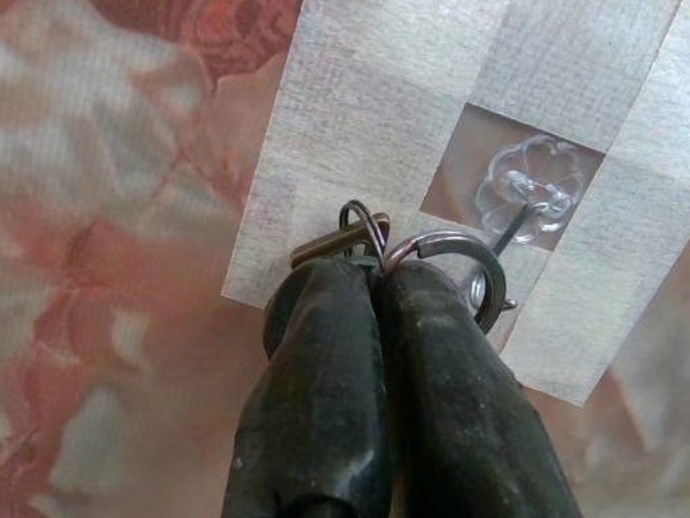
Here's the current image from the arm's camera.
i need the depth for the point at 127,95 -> 4.1 inches
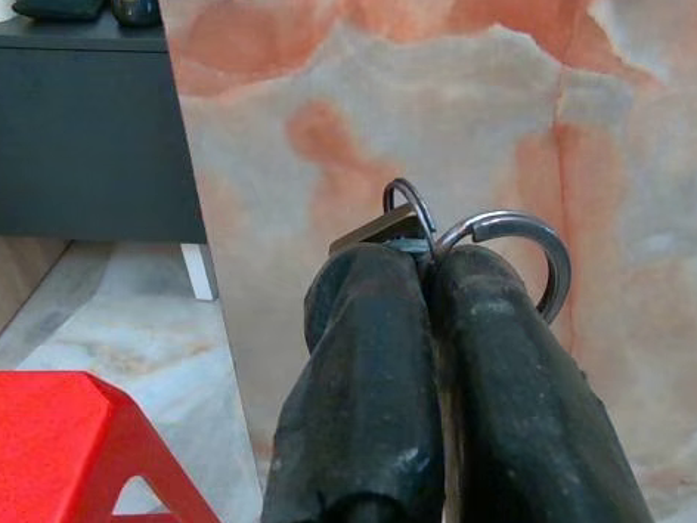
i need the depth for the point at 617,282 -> 8.3 inches
